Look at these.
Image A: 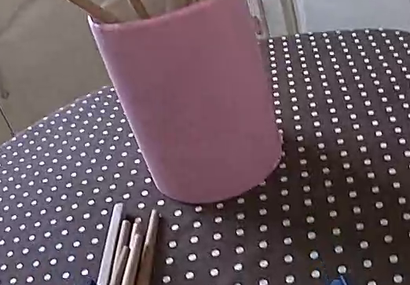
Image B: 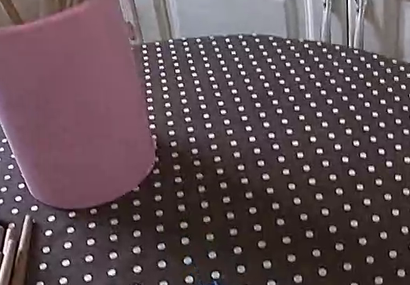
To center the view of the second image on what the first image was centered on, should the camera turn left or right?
left
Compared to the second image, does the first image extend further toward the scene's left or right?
left
